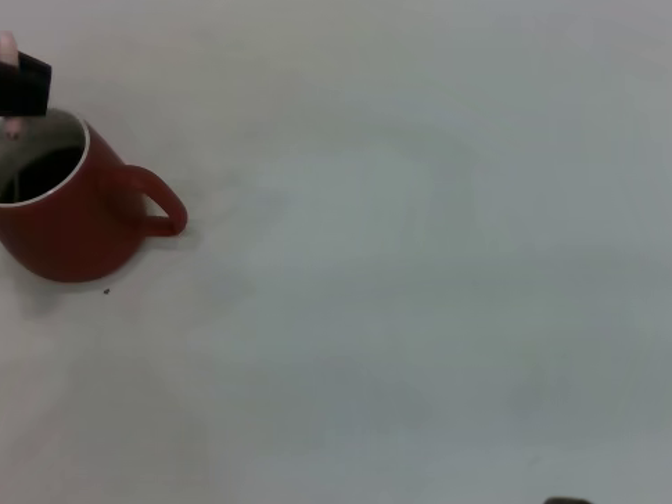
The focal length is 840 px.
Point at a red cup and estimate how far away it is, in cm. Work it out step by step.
Location: (68, 229)
Endpoints: (22, 264), (110, 146)
Apparent size = sqrt((110 - 22)^2 + (264 - 146)^2) = 147 px
Real size: about 10.0 cm
Distance from the camera = focal length * real size / apparent size = 840 * 10.0 / 147 = 57.1 cm
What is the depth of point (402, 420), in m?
0.523
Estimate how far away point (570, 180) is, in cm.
61.1
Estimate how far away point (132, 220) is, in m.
0.578
